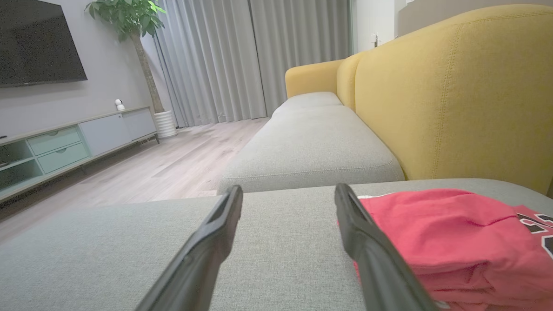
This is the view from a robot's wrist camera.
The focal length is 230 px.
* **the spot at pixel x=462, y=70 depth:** 45.5 centimeters.
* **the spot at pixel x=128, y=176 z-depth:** 194.7 centimeters.
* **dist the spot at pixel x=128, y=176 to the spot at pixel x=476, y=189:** 223.9 centimeters.
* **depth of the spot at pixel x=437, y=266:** 15.7 centimeters.
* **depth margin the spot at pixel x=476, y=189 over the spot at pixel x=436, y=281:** 21.5 centimeters.
